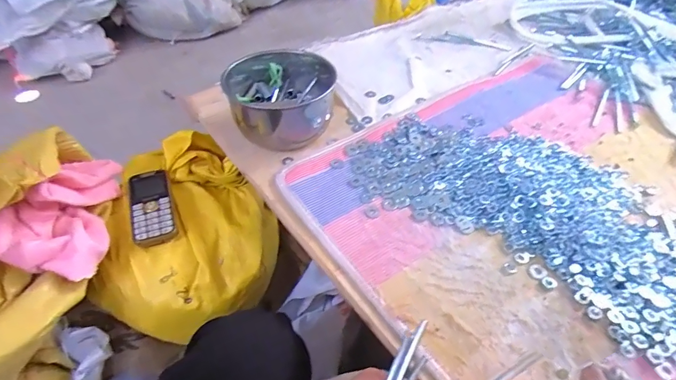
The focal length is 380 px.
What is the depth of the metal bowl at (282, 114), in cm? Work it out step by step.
Edges: (220, 80), (336, 80)
True size across the line of sight ~ 18.0 cm
Size in the image = 336 - 220 = 116 px
Depth = focal length * true size / size in the image = 380 * 18.0 / 116 = 59.0 cm
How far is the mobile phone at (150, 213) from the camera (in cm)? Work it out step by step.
Edges: (143, 173), (158, 244)
True size across the line of sight ~ 10.3 cm
Size in the image = sqrt((158 - 143)**2 + (244 - 173)**2) = 73 px
Depth = focal length * true size / size in the image = 380 * 10.3 / 73 = 53.6 cm
